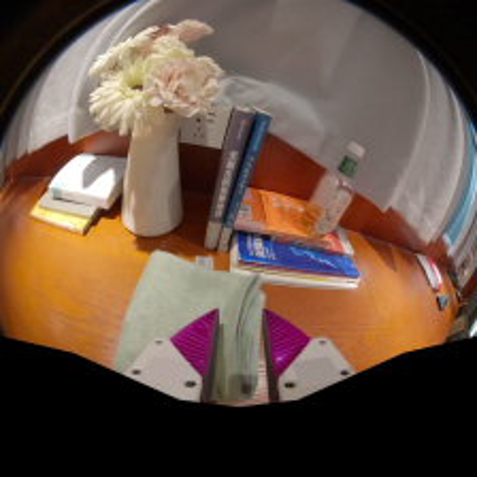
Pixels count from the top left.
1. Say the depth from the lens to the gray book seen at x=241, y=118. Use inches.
7.4 inches
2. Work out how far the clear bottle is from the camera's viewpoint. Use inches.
11.8 inches
